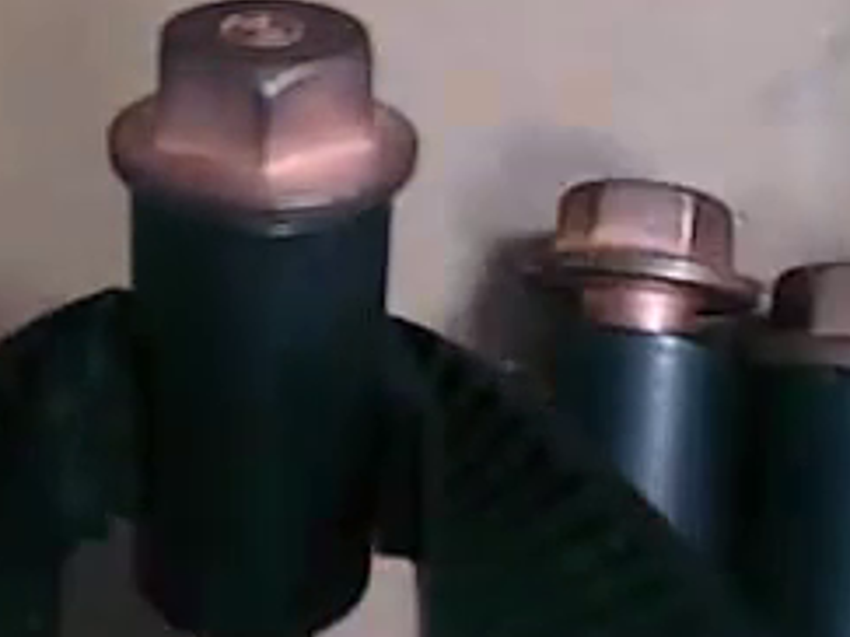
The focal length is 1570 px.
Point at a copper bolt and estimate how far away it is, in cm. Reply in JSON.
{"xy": [645, 250], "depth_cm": 13.9}
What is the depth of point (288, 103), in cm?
11.1
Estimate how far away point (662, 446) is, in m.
0.135
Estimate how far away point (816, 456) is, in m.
0.133
